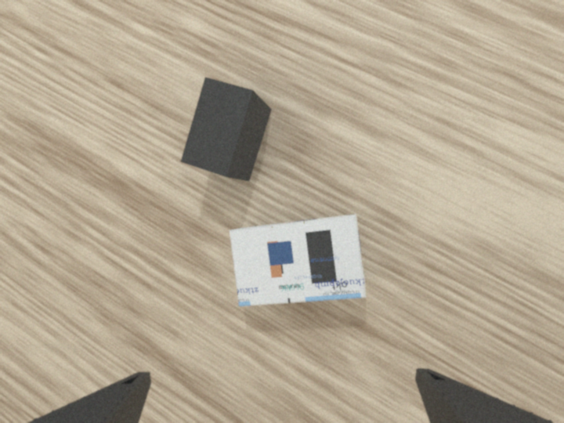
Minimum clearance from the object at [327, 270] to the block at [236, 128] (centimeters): 2.8 centimeters
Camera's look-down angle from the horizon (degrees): 77°
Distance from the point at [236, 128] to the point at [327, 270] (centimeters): 8.6 centimeters
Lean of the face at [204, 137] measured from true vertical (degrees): 90°
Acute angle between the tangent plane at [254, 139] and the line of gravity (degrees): 0°
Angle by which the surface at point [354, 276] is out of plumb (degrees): 90°
